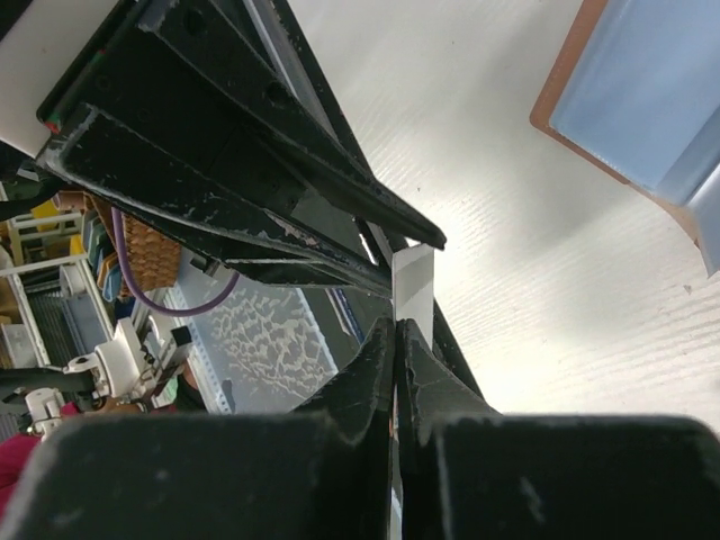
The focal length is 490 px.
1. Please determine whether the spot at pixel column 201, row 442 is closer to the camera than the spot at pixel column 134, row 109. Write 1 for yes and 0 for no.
1
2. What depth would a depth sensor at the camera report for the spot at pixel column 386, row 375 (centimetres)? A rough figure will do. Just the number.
10
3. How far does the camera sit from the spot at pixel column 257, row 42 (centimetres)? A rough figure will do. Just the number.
40
